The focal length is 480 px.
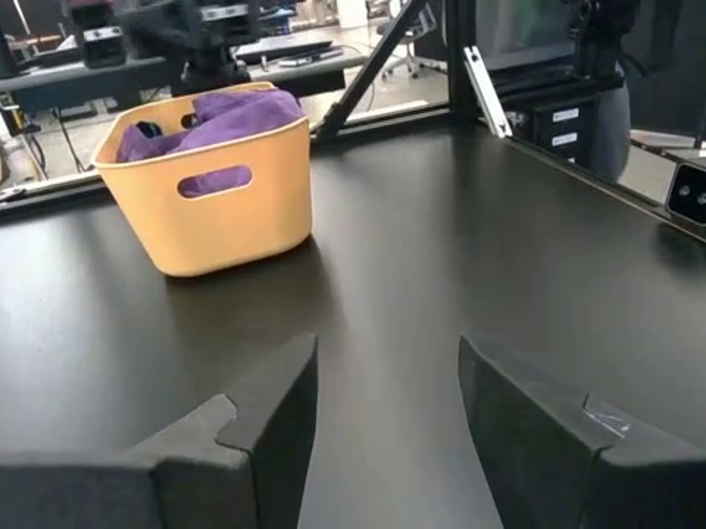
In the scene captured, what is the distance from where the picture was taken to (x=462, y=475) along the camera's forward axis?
9.27 inches

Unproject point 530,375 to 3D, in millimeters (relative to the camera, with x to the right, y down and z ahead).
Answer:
(30, 19, 82)

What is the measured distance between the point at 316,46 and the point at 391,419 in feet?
3.710

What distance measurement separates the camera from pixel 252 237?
43.5cm

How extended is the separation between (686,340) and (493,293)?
123mm

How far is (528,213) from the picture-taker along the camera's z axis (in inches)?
18.19

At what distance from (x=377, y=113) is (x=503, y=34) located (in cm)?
24.9

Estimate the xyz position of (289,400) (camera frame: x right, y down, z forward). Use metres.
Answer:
(-0.010, 0.021, 0.074)

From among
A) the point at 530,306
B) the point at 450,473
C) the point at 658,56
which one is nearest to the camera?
the point at 450,473

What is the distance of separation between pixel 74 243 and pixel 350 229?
339 mm

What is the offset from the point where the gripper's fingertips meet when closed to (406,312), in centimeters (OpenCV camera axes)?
(3.1, 1.6, 24.8)

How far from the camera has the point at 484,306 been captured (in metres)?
0.348

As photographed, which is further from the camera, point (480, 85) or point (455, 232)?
point (480, 85)

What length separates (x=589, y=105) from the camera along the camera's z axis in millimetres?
826

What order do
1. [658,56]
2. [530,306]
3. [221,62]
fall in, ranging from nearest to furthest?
1. [530,306]
2. [221,62]
3. [658,56]

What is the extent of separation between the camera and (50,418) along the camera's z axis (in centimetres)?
31.4

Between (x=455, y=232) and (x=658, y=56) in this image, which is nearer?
(x=455, y=232)

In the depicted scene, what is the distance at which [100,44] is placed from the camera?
491mm

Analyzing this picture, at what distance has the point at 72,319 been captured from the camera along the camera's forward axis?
16.46 inches

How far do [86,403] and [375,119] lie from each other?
23.55 inches

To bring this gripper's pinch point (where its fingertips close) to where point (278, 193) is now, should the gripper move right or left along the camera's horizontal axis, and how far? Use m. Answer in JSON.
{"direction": "left", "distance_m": 0.075}

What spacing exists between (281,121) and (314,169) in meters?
0.218

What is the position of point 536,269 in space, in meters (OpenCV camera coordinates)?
(0.146, 0.004, 0.380)

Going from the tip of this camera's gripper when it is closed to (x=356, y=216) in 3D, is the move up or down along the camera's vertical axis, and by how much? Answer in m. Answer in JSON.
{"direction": "up", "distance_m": 0.071}

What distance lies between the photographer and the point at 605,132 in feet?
2.853

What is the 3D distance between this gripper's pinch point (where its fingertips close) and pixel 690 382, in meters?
0.241

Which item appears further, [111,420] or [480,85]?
[480,85]
